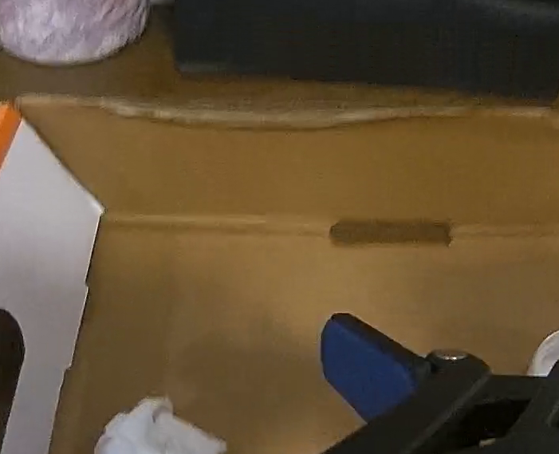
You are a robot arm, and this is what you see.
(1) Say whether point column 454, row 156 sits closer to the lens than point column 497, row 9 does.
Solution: yes
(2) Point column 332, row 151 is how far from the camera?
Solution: 24 cm
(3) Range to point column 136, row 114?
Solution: 22 cm
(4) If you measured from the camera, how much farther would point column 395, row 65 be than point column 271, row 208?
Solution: 9 cm
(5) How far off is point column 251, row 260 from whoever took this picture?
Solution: 26 cm
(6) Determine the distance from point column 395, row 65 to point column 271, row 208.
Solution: 15 cm
